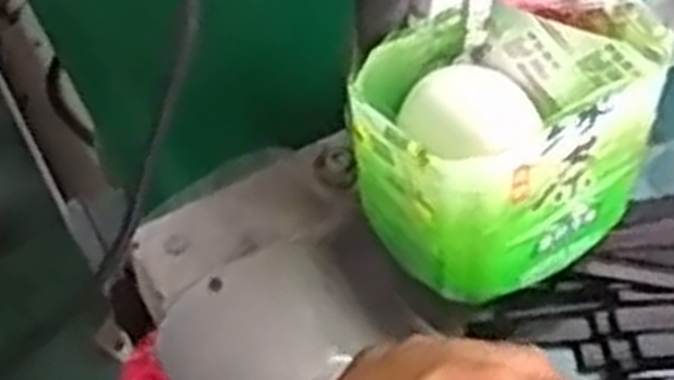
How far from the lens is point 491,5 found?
1.420 ft

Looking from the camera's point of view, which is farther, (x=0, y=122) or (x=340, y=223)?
(x=0, y=122)

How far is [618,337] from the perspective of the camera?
497 millimetres

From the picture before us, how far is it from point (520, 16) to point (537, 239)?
0.084 metres

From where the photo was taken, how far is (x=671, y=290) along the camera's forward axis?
509 mm

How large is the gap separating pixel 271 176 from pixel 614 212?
15.7cm

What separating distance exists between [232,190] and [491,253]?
0.484 ft

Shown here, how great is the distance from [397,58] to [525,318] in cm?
13.3

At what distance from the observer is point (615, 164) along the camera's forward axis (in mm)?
436

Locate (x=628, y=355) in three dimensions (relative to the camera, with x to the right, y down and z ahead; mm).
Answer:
(118, 68, 493)

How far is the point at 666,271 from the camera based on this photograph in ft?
1.691

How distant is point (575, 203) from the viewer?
0.444 m

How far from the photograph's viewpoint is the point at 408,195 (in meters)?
0.428

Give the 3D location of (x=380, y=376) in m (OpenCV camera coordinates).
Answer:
(0.015, 0.065, 0.405)

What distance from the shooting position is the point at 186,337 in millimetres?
522

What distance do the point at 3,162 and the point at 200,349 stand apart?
1.031 m

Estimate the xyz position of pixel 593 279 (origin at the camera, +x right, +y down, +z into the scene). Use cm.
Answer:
(10.9, 3.8, 51.1)

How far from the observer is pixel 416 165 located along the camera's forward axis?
406 millimetres

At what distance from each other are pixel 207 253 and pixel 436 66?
140 mm
